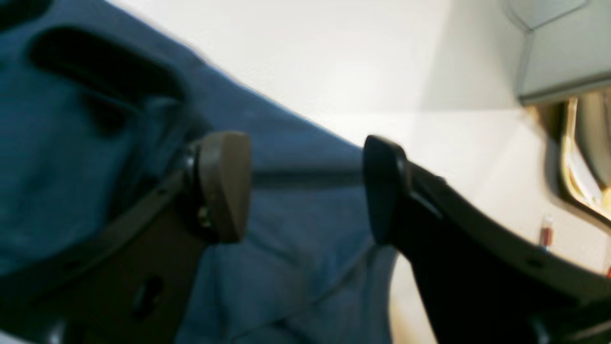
1. What distance separates the spot at (422, 193) from the spot at (473, 43)?
Options: 12.2 inches | 20.3 inches | 7.4 inches | 4.5 inches
12.2 inches
2. What distance separates the spot at (373, 72) from the spot at (206, 290)?
Options: 9.1 inches | 5.8 inches | 3.7 inches | 14.3 inches
9.1 inches
3. What distance separates the spot at (441, 101) from the spot at (437, 59)?
Options: 1.8 inches | 3.0 inches
1.8 inches
4. the depth at the spot at (373, 72)?
Options: 4.9 inches | 2.5 inches | 9.8 inches | 1.3 inches
9.8 inches
